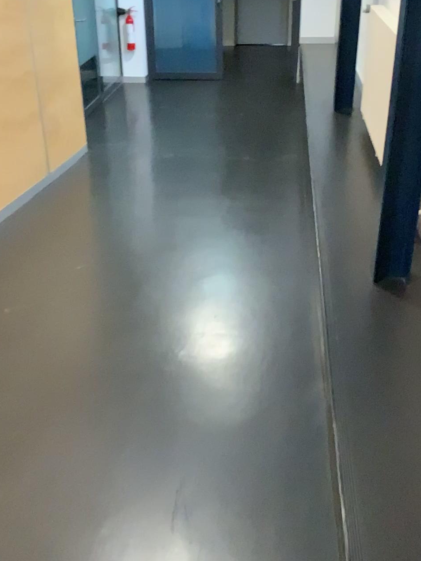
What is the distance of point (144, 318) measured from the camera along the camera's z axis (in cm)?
331

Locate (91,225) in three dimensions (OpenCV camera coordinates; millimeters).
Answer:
(-773, -360, 4655)

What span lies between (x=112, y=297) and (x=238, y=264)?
761 millimetres

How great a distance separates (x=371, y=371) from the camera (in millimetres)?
2517

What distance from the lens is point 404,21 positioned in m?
2.85

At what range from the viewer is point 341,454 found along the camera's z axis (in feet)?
7.08

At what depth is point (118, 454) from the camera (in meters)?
2.30

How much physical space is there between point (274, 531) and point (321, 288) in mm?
1603

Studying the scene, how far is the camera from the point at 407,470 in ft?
6.66

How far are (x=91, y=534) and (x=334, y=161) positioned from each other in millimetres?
3526

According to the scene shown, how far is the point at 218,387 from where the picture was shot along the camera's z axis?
2699mm

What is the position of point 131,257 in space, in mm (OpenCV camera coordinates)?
(-449, -126, 4066)

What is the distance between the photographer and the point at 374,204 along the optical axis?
399 cm

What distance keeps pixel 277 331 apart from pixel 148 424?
0.89 meters

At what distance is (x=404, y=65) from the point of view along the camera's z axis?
2913mm

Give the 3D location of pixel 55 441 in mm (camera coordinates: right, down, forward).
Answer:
(-525, 543, 2378)
